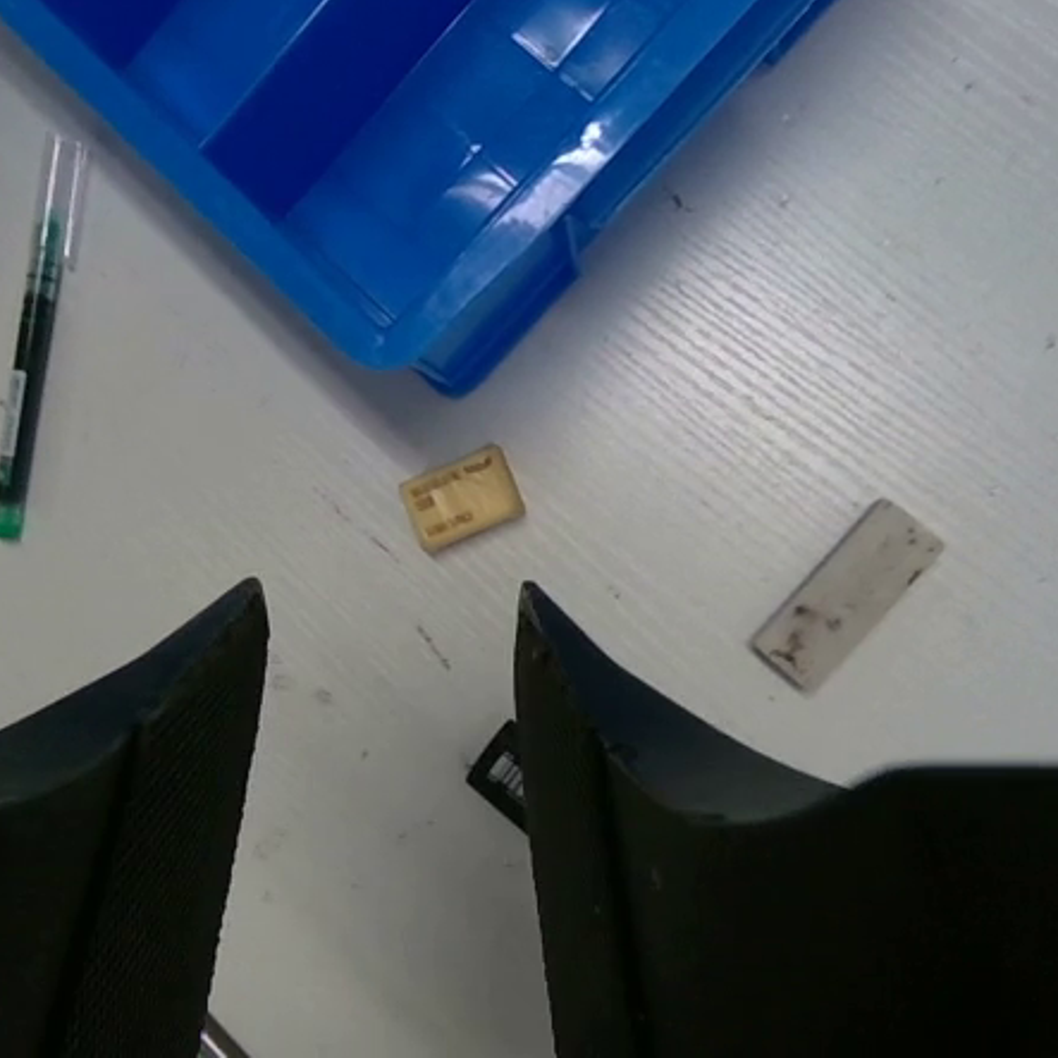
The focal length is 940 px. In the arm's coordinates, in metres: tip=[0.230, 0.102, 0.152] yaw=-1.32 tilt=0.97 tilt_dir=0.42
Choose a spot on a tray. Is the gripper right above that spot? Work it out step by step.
Tray: pixel (452, 177)
Going straight down, the gripper lands at: (518, 581)
Offset right in the picture: about -0.021 m
Offset up in the picture: about 0.125 m
Picture right, in the arm's axes = (cos(yaw), sin(yaw)) = (cos(-1.32), sin(-1.32)) = (0.248, -0.969)
Picture up, in the arm's axes = (-sin(yaw), cos(yaw)) = (0.969, 0.248)
Move = offset right * picture right + offset up * picture up = -0.021 * (0.248, -0.969) + 0.125 * (0.969, 0.248) = (0.116, 0.051) m
Goal = tip + move = (0.230, 0.102) + (0.116, 0.051) = (0.346, 0.153) m
Length of the move = sqrt(0.116^2 + 0.051^2) = 0.127 m
Lined up (within 0.02 m)? 0.127 >= 0.02, so no
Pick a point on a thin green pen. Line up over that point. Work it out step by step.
Thin green pen: pixel (29, 342)
Going straight down, the gripper lands at: (518, 581)
Offset right in the picture: about -0.170 m
Offset up in the picture: about 0.081 m
Picture right, in the arm's axes = (cos(yaw), sin(yaw)) = (cos(-1.32), sin(-1.32)) = (0.248, -0.969)
Picture up, in the arm's axes = (-sin(yaw), cos(yaw)) = (0.969, 0.248)
Move = offset right * picture right + offset up * picture up = -0.170 * (0.248, -0.969) + 0.081 * (0.969, 0.248) = (0.036, 0.185) m
Goal = tip + move = (0.230, 0.102) + (0.036, 0.185) = (0.266, 0.287) m
Length of the move = sqrt(0.036^2 + 0.185^2) = 0.188 m
Lined up before the move (within 0.02 m)? 0.188 >= 0.02, so no
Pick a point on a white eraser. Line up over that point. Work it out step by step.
White eraser: pixel (846, 595)
Going straight down, the gripper lands at: (518, 581)
Offset right in the picture: about 0.091 m
Offset up in the picture: about -0.003 m
Picture right, in the arm's axes = (cos(yaw), sin(yaw)) = (cos(-1.32), sin(-1.32)) = (0.248, -0.969)
Picture up, in the arm's axes = (-sin(yaw), cos(yaw)) = (0.969, 0.248)
Move = offset right * picture right + offset up * picture up = 0.091 * (0.248, -0.969) + (-0.003) * (0.969, 0.248) = (0.020, -0.089) m
Goal = tip + move = (0.230, 0.102) + (0.020, -0.089) = (0.250, 0.013) m
Length of the move = sqrt(0.020^2 + (-0.089)^2) = 0.091 m
Lined up before the move (within 0.02 m)? 0.091 >= 0.02, so no
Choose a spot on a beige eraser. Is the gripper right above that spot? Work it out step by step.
Beige eraser: pixel (464, 502)
Going straight down, the gripper lands at: (518, 581)
Offset right in the picture: about -0.015 m
Offset up in the picture: about 0.023 m
Picture right, in the arm's axes = (cos(yaw), sin(yaw)) = (cos(-1.32), sin(-1.32)) = (0.248, -0.969)
Picture up, in the arm's axes = (-sin(yaw), cos(yaw)) = (0.969, 0.248)
Move = offset right * picture right + offset up * picture up = -0.015 * (0.248, -0.969) + 0.023 * (0.969, 0.248) = (0.019, 0.020) m
Goal = tip + move = (0.230, 0.102) + (0.019, 0.020) = (0.249, 0.122) m
Length of the move = sqrt(0.019^2 + 0.020^2) = 0.028 m
Lined up (within 0.02 m)? 0.028 >= 0.02, so no
